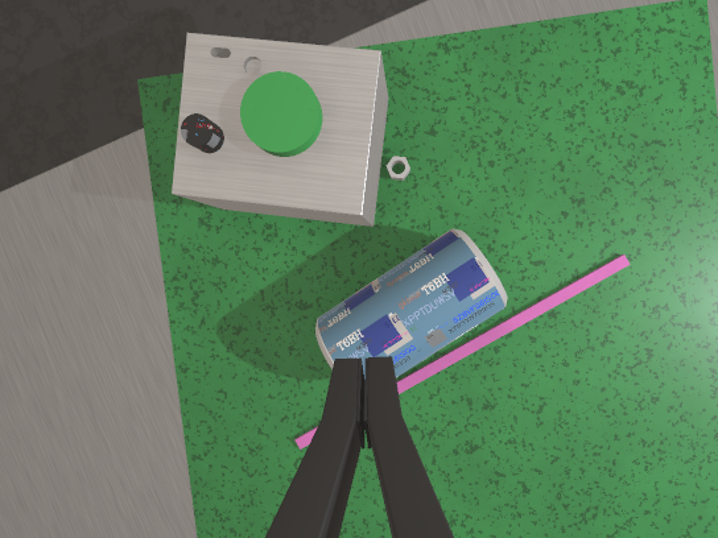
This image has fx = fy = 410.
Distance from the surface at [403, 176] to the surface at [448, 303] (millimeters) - 113 mm
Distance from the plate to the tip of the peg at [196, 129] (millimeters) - 16 mm
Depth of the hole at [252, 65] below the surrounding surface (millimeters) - 3 mm
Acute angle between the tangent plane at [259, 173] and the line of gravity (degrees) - 90 deg
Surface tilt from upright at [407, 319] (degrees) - 90 deg
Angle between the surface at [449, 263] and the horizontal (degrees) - 28 deg
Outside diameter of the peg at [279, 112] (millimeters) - 47 mm
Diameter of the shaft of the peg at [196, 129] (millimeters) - 19 mm
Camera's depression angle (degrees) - 82 deg
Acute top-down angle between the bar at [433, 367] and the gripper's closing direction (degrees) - 28 deg
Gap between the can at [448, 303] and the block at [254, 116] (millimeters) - 37 mm
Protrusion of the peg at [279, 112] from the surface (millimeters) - 10 mm
